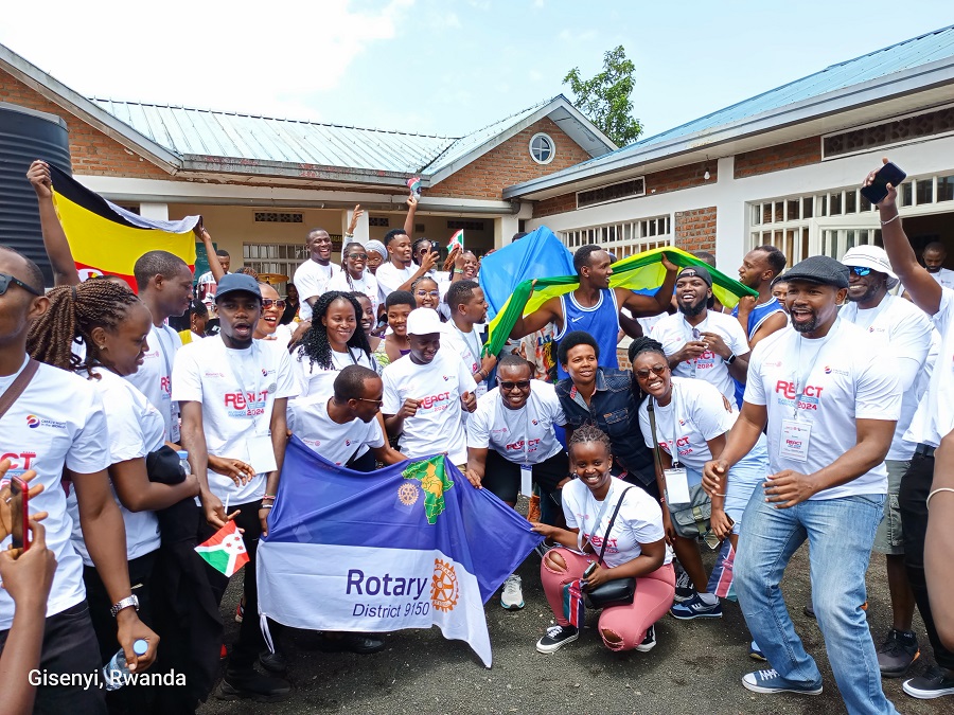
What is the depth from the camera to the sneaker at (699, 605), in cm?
333.1
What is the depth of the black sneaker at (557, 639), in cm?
308.1
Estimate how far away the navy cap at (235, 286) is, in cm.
257.0
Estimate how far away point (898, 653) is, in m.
2.894
